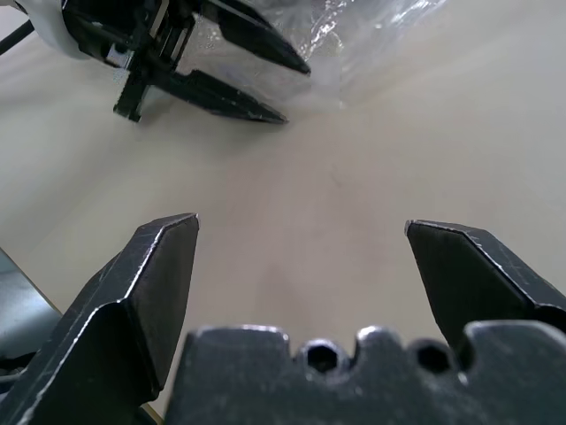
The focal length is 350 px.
**Question:** Would you say the spot at pixel [171, 257] or the spot at pixel [285, 95] is farther from the camera?
**Answer:** spot at pixel [285, 95]

**Question:** Estimate the true distance between the spot at pixel [285, 95] and the spot at pixel [251, 140]. Measure in mm. Number only.
**Answer:** 35

**Question:** Distance between the spot at pixel [337, 162] and the spot at pixel [486, 297] please
Measure in mm. Number only.
**Answer:** 126

**Question:** How far back from the lens is the spot at pixel [251, 140] (mm)? Number only.
**Answer:** 200

**Question:** For the spot at pixel [337, 162] and the spot at pixel [137, 399], how much farther from the camera is the first (mm)? Number only.
**Answer:** 120

